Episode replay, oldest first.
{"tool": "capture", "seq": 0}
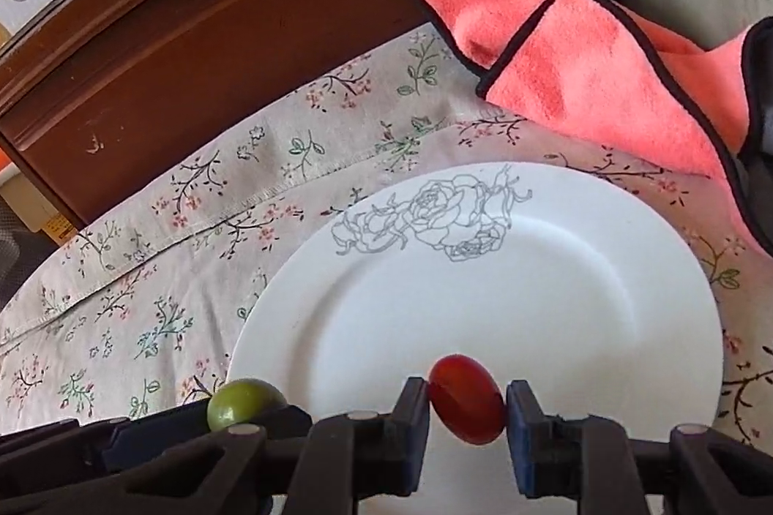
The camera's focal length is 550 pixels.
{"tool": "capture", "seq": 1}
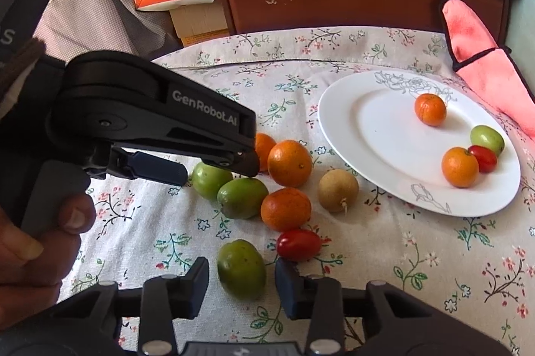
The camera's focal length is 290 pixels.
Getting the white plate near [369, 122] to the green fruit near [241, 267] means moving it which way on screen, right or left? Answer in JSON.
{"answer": "left"}
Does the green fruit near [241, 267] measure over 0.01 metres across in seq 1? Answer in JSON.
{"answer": true}
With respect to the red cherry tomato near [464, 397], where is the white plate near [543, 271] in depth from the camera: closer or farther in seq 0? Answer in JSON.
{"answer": "farther"}
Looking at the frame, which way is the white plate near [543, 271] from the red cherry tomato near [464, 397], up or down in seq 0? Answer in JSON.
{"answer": "up"}
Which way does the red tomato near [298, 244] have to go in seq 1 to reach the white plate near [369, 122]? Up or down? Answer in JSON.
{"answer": "up"}
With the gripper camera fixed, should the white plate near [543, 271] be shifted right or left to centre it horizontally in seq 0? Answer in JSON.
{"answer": "left"}
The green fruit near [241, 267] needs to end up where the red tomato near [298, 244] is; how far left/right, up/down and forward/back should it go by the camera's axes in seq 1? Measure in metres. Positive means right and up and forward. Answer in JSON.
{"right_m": 0.034, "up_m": 0.010, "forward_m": 0.011}
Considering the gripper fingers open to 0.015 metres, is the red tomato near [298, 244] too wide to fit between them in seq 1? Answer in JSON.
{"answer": true}
